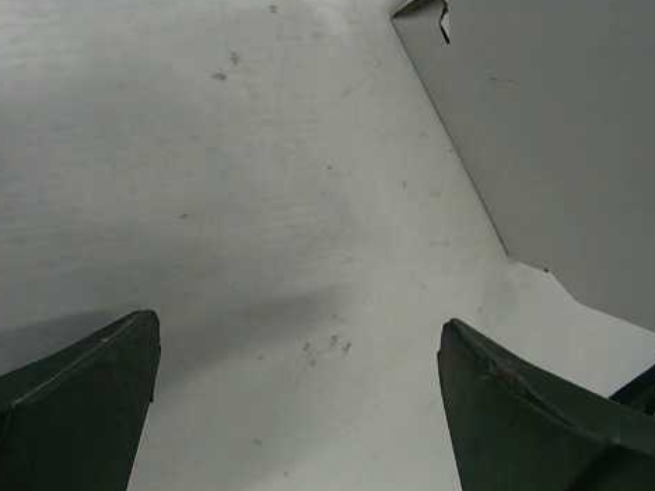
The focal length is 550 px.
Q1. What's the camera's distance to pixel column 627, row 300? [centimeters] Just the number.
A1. 20.6

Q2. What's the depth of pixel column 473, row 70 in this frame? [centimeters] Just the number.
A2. 17.7

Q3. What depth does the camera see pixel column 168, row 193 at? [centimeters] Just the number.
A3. 15.2

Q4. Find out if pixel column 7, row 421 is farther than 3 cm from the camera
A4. Yep

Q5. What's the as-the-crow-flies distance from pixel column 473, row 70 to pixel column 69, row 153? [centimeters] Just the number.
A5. 12.2

